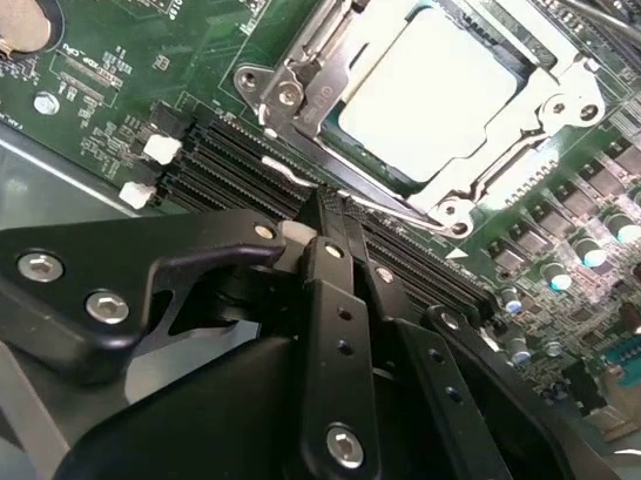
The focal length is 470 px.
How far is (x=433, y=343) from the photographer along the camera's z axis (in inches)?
3.89

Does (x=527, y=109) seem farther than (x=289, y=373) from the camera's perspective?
Yes

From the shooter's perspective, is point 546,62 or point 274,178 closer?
point 546,62

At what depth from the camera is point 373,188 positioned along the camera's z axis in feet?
0.551

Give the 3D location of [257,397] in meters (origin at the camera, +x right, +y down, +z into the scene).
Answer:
(-0.010, 0.024, 0.072)

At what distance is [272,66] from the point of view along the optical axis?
0.146m

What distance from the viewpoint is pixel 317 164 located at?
16.3 centimetres

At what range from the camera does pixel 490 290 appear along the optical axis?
0.647 feet

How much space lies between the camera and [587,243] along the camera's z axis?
17.9 centimetres

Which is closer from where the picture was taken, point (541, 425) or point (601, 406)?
point (541, 425)

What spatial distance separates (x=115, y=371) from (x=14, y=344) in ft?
0.049

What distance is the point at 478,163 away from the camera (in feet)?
0.518

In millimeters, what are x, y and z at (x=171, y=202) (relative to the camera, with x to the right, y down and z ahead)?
(-56, -14, 173)

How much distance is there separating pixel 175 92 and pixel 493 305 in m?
0.147

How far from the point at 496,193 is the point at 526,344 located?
0.280 ft

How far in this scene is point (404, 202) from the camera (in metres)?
0.169

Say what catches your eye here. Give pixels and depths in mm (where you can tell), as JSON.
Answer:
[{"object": "motherboard", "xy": [136, 35], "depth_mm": 140}, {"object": "thin wire lever", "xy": [393, 214]}]

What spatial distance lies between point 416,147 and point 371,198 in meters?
0.027
